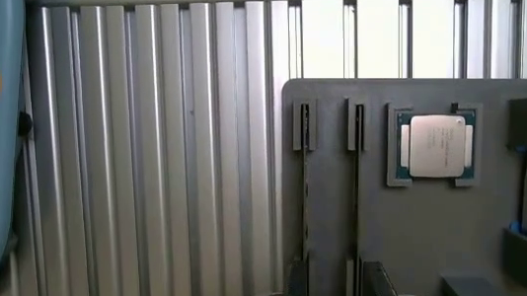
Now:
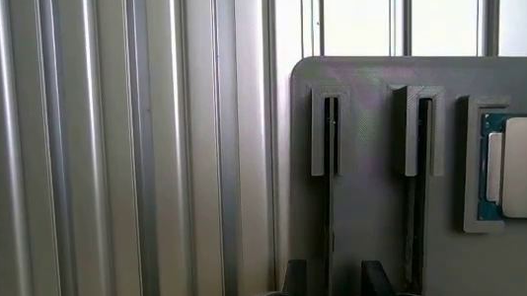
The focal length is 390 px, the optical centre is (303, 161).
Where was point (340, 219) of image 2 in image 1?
[313, 179]
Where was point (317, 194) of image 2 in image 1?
[299, 164]
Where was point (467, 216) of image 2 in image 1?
[389, 176]
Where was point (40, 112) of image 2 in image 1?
[125, 114]
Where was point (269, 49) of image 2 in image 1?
[269, 74]
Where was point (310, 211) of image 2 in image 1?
[294, 175]
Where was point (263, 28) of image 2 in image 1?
[264, 61]
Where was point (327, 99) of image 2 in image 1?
[302, 105]
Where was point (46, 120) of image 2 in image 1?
[129, 119]
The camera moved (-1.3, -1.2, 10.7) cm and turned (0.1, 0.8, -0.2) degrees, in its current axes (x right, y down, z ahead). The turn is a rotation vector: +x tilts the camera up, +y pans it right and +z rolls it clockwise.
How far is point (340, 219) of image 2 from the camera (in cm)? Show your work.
Same point in image 1: (313, 179)
Lens distortion: small
With the camera's turn undone = (313, 179) rotated by (-0.1, -0.8, 0.2) degrees = (307, 180)
Parallax in y = 180 − 219 = -39 px
Pixels from centre = 180 − 161 = 19 px
Depth = (focal length × move down − pixels from centre × move ahead) ÷ parallax = (390 × (-1.2) − 19 × 10.7) ÷ (-39) = (-468 − 203.3) ÷ (-39) = -671.3 ÷ (-39) = 17.2 cm
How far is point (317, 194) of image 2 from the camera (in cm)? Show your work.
Same point in image 1: (299, 164)
Lens distortion: small
With the camera's turn undone = (299, 164) rotated by (-0.1, -0.8, 0.2) degrees = (294, 165)
Parallax in y = 165 − 194 = -29 px
Pixels from centre = 165 − 161 = 4 px
Depth = (focal length × move down − pixels from centre × move ahead) ÷ parallax = (390 × (-1.2) − 4 × 10.7) ÷ (-29) = (-468 − 42.8) ÷ (-29) = -510.8 ÷ (-29) = 17.6 cm
